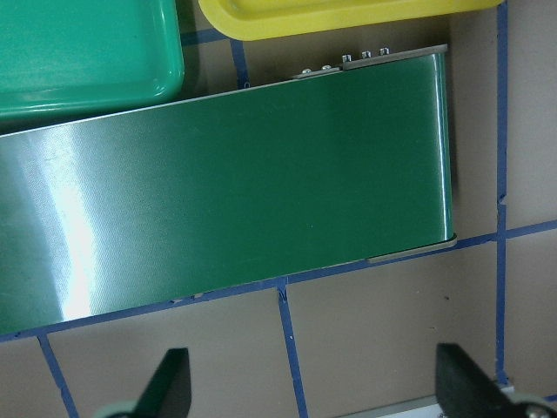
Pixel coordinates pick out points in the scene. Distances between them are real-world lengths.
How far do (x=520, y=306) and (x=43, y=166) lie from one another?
488mm

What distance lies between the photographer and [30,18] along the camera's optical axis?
1.041 feet

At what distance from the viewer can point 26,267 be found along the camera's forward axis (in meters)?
0.308

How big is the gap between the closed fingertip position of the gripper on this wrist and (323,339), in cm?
29.2

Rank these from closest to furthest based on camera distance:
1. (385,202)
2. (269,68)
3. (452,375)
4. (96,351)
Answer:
(452,375), (385,202), (269,68), (96,351)

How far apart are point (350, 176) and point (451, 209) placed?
3.59 inches

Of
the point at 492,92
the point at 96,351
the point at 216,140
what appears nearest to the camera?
the point at 216,140

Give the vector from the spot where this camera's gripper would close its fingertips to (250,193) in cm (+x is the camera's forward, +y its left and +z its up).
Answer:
(14.8, 3.5, 6.9)

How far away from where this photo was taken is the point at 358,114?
0.299m

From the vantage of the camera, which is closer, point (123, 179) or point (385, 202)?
point (123, 179)

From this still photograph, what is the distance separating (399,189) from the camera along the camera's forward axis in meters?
0.319

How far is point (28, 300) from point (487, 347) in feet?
1.544

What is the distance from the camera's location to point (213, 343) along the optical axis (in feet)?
1.395

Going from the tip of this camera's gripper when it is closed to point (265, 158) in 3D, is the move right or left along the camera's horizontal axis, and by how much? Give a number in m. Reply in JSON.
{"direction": "left", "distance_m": 0.023}

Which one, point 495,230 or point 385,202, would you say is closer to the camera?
point 385,202

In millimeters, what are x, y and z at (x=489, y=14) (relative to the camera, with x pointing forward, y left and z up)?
(355, -184, 172)

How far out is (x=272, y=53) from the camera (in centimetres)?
34.6

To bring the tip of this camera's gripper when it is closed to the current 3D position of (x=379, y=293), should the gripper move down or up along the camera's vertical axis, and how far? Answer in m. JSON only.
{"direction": "down", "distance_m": 0.031}

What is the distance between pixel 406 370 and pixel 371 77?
1.109 feet

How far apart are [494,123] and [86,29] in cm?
37.1

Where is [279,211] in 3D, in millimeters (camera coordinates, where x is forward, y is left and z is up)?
(315, 0, -2)

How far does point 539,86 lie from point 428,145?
6.34 inches

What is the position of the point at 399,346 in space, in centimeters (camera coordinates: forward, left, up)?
(45.2, -13.3, -15.3)

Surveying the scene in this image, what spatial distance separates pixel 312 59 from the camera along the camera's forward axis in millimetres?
351

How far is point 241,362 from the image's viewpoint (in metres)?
0.436

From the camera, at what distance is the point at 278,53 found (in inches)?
13.64

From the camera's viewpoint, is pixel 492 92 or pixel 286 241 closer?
pixel 286 241
